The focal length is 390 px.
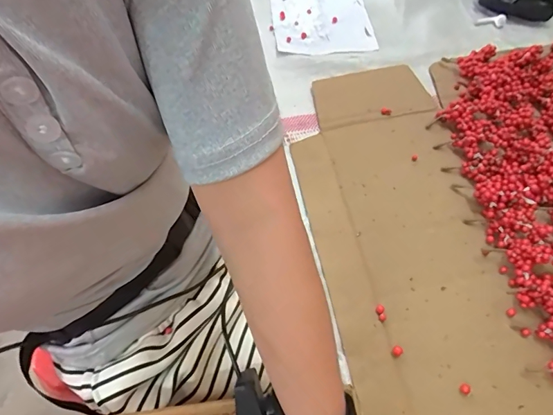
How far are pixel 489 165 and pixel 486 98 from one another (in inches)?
3.87

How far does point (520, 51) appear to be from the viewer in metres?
0.54

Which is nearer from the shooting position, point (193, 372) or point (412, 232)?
point (193, 372)

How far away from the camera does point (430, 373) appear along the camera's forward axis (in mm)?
358

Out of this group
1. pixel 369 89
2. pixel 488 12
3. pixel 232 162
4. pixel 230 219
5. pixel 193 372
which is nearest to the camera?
pixel 232 162

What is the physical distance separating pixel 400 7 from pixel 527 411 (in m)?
0.58

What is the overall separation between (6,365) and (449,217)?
1084mm

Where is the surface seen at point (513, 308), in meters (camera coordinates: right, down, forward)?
(0.241, 0.102, 0.384)

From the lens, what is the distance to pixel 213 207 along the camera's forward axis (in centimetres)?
23.0

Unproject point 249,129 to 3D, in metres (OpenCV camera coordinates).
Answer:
(-0.013, -0.039, 0.204)

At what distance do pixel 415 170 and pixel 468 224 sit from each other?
0.291 ft

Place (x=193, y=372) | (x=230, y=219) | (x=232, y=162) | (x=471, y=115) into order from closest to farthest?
(x=232, y=162), (x=230, y=219), (x=193, y=372), (x=471, y=115)

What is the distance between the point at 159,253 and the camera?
349 mm

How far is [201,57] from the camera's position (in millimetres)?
185

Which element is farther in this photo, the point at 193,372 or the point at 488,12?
the point at 488,12

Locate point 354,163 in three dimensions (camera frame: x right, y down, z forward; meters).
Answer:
(0.096, -0.053, 0.481)

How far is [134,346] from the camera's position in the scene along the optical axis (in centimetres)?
36.7

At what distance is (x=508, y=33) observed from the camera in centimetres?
61.9

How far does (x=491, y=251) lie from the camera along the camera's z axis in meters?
0.41

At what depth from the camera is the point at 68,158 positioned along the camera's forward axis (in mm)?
192

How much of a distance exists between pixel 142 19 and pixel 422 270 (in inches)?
13.54

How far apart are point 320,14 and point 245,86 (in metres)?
0.52

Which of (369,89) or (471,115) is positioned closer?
(471,115)
